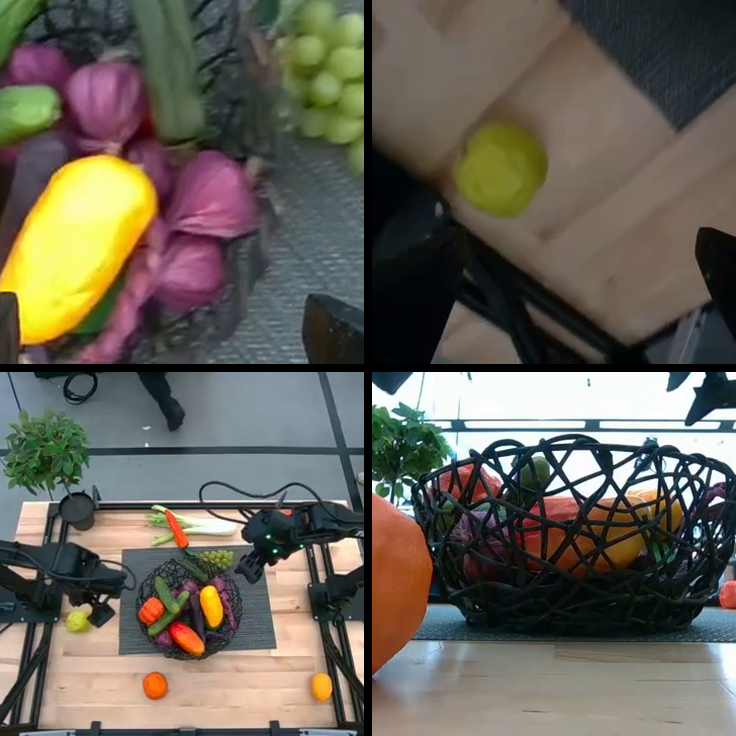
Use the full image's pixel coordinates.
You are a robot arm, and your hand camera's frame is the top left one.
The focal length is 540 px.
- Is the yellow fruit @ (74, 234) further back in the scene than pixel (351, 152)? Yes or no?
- no
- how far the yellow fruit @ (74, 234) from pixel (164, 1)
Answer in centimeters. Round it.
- It comes to 12 cm.
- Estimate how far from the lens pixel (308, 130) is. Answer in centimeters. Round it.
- 34 cm from the camera.
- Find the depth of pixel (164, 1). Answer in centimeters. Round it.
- It's about 27 cm away.
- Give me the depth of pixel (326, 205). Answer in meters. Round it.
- Its depth is about 0.36 m.
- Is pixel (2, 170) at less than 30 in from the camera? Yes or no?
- yes
